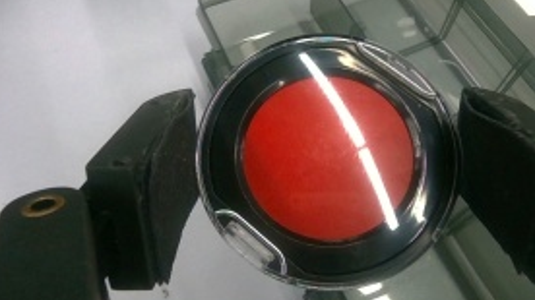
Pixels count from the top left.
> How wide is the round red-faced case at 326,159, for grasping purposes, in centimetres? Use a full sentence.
The span of the round red-faced case at 326,159 from edge to edge is 5 centimetres.
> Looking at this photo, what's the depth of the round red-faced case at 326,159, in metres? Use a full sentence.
Seen from the camera, the round red-faced case at 326,159 lies at a depth of 0.09 metres.
